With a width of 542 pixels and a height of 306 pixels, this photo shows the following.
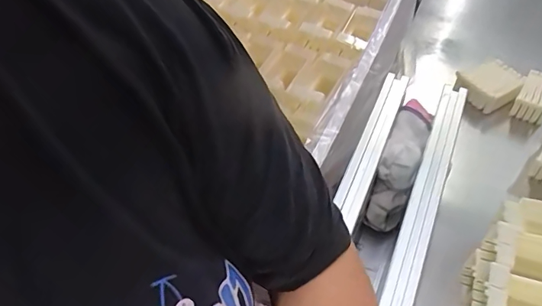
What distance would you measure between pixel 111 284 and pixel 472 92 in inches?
26.27

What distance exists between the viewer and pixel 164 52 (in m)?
0.209

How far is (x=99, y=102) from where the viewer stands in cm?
19.6

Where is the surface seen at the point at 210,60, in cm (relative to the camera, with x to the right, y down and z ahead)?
(-3.0, -4.6, 23.2)

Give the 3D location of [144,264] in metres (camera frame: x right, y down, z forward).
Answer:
(-0.059, 0.052, 0.215)

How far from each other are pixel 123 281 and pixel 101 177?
50 mm

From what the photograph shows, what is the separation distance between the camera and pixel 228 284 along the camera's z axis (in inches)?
10.63

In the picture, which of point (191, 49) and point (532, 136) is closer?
point (191, 49)

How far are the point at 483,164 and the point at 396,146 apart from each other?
276 mm

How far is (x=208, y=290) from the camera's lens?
24.8 centimetres

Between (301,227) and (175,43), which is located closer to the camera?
(175,43)

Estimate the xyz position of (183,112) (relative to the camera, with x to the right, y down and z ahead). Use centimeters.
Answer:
(-4.2, -1.9, 22.2)

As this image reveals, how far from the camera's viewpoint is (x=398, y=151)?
1.702 ft

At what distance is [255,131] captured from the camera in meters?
0.259

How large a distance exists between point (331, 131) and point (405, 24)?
1.261ft

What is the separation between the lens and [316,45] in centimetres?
68.5

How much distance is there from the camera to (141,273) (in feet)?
0.709

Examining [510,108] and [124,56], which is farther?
[510,108]

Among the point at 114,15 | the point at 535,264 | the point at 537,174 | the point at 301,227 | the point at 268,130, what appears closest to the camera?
the point at 114,15

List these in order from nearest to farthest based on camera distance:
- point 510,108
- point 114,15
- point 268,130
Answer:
point 114,15
point 268,130
point 510,108

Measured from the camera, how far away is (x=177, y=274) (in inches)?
9.00

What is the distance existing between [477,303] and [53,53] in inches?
18.10

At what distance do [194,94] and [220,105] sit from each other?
17 mm
